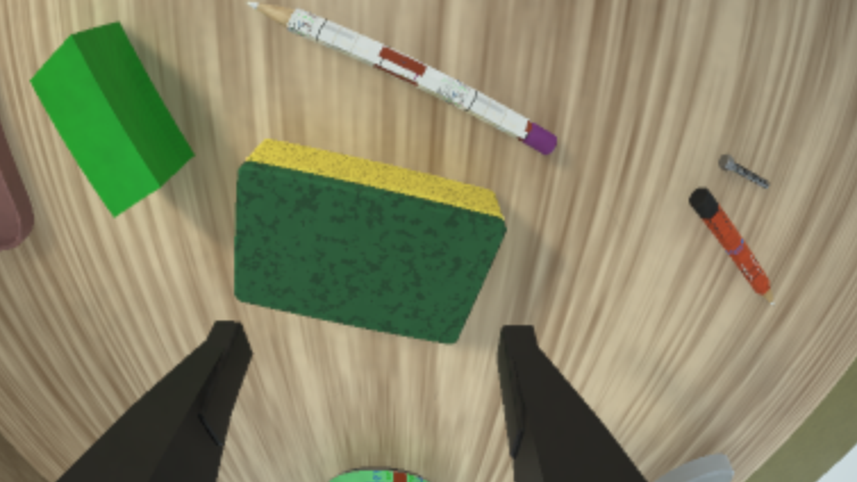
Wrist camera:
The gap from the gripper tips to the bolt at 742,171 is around 164 millimetres.
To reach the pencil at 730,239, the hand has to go right.
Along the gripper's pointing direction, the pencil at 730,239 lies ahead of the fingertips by 67 millimetres.
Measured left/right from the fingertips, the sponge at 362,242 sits 7 millimetres left.
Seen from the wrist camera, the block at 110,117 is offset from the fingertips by 88 millimetres left.
